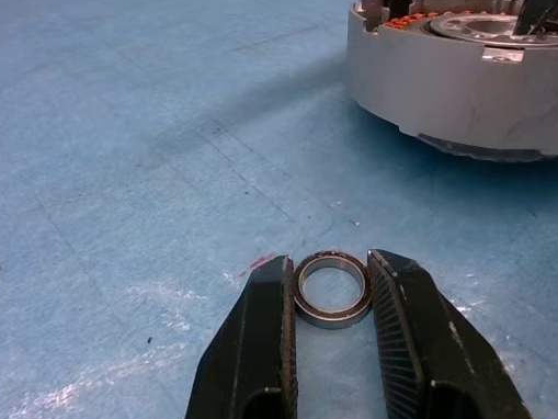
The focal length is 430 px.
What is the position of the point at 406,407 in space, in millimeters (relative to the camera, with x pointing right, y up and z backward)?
(21, -32, -70)

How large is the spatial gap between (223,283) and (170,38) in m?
0.147

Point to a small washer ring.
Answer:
(333,287)

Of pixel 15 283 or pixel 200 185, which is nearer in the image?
pixel 15 283

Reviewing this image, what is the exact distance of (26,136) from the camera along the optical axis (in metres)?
0.159

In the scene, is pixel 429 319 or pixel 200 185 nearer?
pixel 429 319

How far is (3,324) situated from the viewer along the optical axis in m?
0.107

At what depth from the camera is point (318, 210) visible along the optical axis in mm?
128

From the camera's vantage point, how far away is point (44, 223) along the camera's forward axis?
0.424 feet

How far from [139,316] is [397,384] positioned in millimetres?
63

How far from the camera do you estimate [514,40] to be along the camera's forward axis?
119 mm

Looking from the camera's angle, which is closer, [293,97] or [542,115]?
[542,115]

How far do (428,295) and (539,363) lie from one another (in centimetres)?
3.7

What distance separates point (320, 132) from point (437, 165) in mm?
42

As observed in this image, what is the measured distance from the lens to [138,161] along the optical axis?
0.482 ft

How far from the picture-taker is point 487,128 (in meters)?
0.107

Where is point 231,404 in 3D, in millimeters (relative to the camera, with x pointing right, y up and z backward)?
(-7, -27, -60)

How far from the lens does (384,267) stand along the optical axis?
9.2 centimetres
